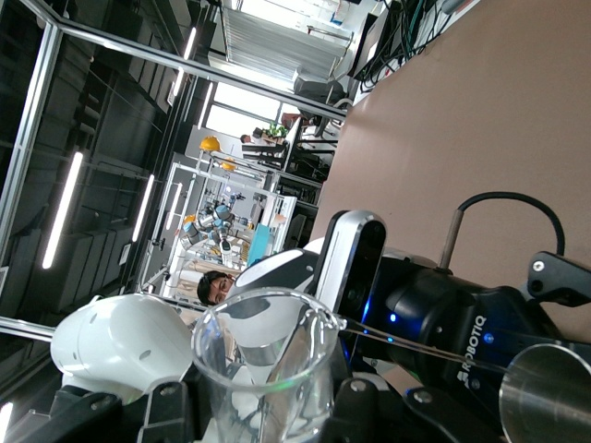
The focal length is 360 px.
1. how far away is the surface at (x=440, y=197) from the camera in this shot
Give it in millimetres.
572
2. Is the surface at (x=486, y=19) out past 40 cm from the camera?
Yes.
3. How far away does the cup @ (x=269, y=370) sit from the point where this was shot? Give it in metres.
0.150
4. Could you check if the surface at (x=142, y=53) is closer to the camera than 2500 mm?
Yes.
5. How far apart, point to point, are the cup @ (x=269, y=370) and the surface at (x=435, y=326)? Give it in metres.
0.116
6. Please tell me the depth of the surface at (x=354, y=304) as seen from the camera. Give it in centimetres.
22.2
